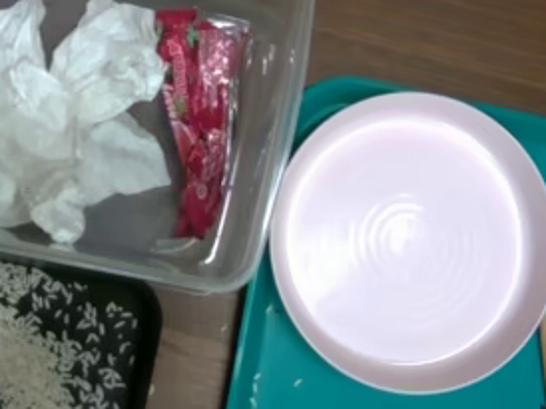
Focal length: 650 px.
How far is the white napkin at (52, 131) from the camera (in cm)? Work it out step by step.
True span ≈ 14.7 cm
Endpoints: (26, 0), (74, 241)
Span in the image = √((74 - 26)² + (241 - 0)²) = 246 px
Depth = focal length · true span / span in the image = 650 · 14.7 / 246 = 38.8 cm
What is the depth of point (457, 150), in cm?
42.5
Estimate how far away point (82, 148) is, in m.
0.374
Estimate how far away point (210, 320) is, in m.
0.403
